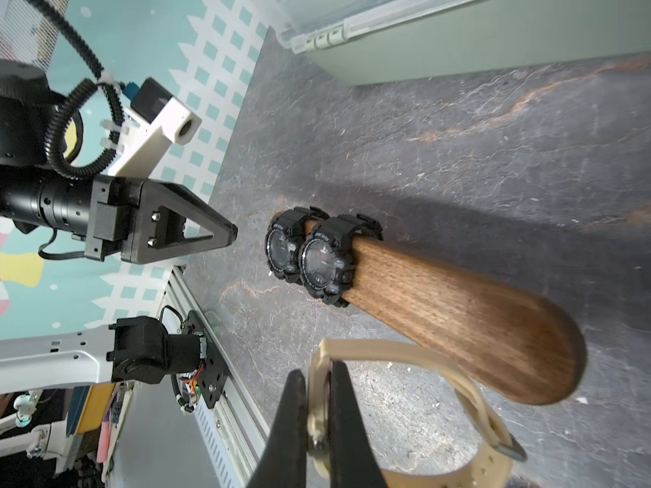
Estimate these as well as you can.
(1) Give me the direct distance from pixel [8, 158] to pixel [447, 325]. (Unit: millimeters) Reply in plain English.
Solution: From pixel [8, 158] to pixel [447, 325] it is 342 mm.
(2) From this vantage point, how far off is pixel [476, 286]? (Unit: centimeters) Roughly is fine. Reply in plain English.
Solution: Pixel [476, 286] has a depth from the camera of 15 cm.
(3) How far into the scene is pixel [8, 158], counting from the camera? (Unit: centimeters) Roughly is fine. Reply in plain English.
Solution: Pixel [8, 158] has a depth from the camera of 20 cm.
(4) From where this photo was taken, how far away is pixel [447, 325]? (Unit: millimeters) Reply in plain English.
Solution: The depth of pixel [447, 325] is 163 mm.
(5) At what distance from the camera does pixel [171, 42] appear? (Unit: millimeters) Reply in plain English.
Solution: The depth of pixel [171, 42] is 596 mm.
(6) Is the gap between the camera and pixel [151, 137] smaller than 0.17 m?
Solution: no
